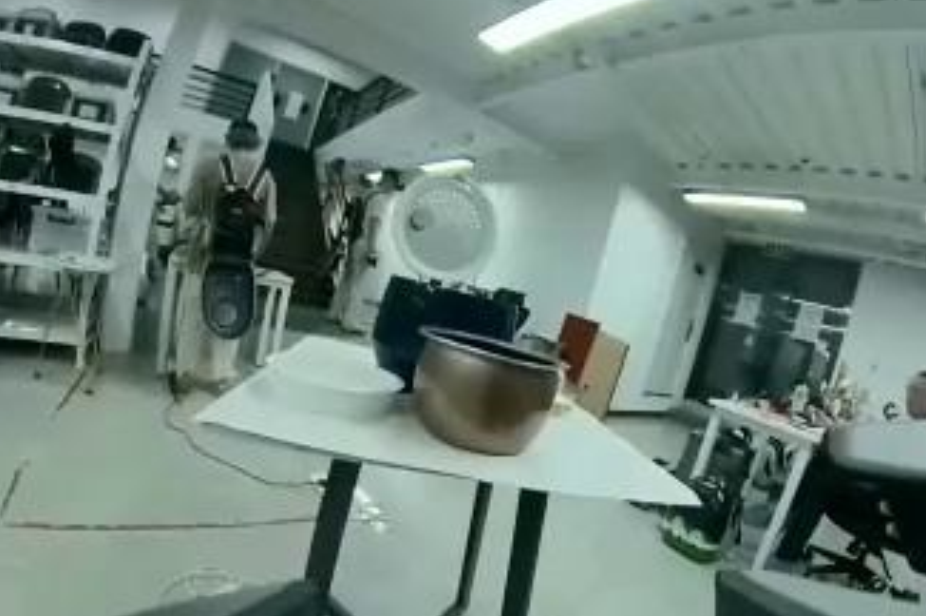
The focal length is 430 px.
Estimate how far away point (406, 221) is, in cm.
92.3
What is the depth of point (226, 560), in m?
1.104
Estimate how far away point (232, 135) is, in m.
2.019
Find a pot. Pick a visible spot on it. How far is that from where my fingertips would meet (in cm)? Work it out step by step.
Where the fingertips would meet: at (549, 568), depth ≈ 11.0 cm
Pot: at (488, 392), depth ≈ 55.0 cm
Ahead = object depth − fingertip depth = 55.0 − 11.0 = 44.0 cm
Right of the fingertips ≈ -4.8 cm
Down from the fingertips ≈ -2.6 cm
Total distance = √(ahead² + right² + down²) = √(44.0² + (-4.8)² + (-2.6)²) = 44.3 cm
